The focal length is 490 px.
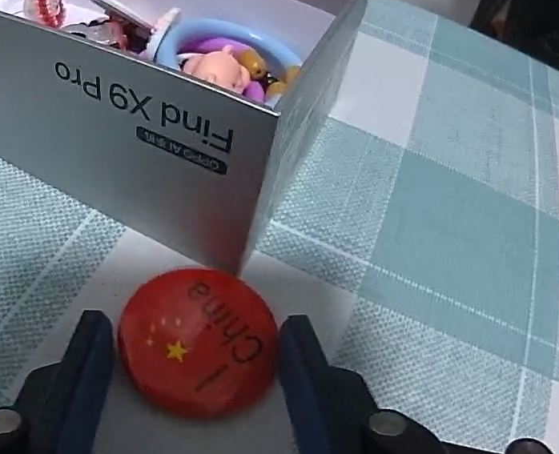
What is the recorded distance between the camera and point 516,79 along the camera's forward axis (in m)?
0.237

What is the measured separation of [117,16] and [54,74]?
85 mm

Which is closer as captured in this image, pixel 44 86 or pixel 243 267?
pixel 44 86

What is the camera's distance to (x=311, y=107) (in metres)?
0.128

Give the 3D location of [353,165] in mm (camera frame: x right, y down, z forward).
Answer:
(27, -22, 175)

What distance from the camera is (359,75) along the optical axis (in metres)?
0.209

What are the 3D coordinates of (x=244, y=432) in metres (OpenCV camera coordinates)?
(-0.007, 0.051, 0.114)

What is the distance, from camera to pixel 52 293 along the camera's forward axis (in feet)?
0.410

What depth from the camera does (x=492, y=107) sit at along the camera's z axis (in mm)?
216

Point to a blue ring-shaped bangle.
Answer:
[234,40]

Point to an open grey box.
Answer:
(106, 92)

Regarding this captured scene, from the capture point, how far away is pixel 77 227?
13.8 cm

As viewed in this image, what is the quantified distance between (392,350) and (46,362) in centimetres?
9.4

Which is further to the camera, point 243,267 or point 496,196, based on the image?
point 496,196

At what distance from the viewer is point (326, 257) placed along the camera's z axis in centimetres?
15.0

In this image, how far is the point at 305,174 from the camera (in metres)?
0.168

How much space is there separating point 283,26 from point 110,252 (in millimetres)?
106

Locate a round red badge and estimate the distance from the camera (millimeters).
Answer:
[198, 344], 117 millimeters

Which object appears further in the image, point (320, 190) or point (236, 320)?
point (320, 190)

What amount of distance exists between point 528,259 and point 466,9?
1274 mm
